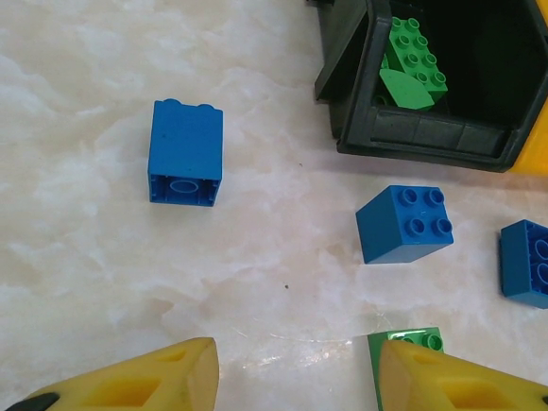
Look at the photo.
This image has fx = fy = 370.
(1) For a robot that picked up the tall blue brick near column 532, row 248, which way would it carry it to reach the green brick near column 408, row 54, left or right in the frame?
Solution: left
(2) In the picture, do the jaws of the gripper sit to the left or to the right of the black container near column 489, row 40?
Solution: left
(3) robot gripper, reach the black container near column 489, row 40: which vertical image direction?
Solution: up
